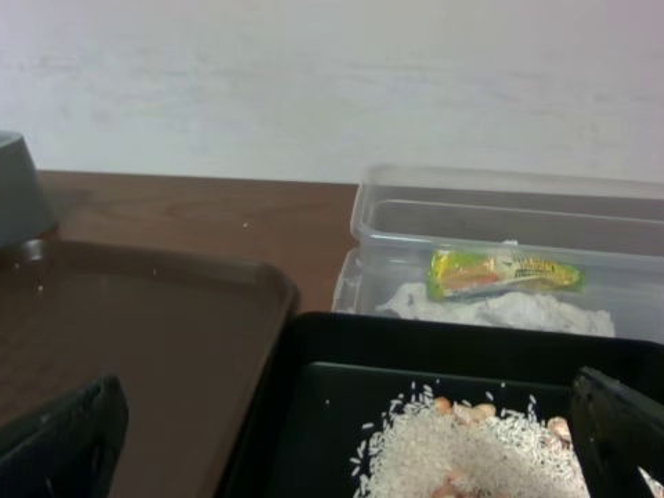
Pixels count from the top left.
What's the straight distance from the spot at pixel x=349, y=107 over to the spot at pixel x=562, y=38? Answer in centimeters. 25.9 cm
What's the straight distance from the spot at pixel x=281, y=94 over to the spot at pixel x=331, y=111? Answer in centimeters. 6.6 cm
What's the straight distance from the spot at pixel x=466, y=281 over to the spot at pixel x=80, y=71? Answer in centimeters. 54.0 cm
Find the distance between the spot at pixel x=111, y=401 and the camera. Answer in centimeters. 9.1 cm
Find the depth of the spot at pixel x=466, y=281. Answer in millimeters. 370 mm
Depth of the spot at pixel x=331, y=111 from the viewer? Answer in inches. 22.5 in
